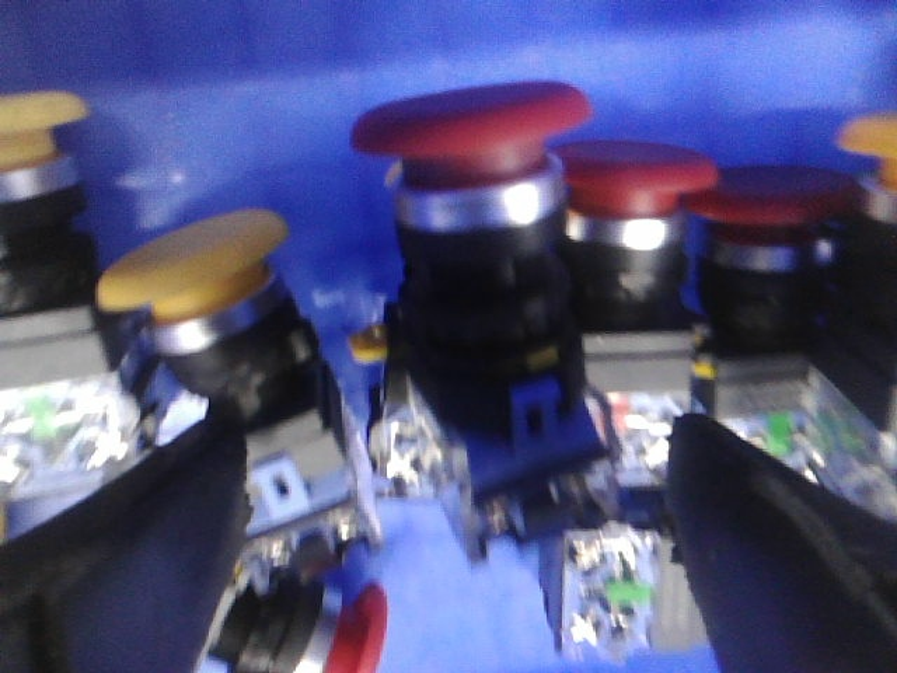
To aim straight at the red button near (475, 125), how far up or down in the gripper frame should the gripper travel, in centimetres?
That's 6.1 centimetres up, gripper frame.

Approach-axis distance from fingertips to the red button near (475, 125), please. (in centimetres)
1.5 centimetres more.

Which vertical adjustment, up or down in the camera picture, aims the jaws straight at the tilted yellow button near (191, 261)?
Up, toward the tilted yellow button near (191, 261).

so is the tilted yellow button near (191, 261) left of the tool tip or what
Yes

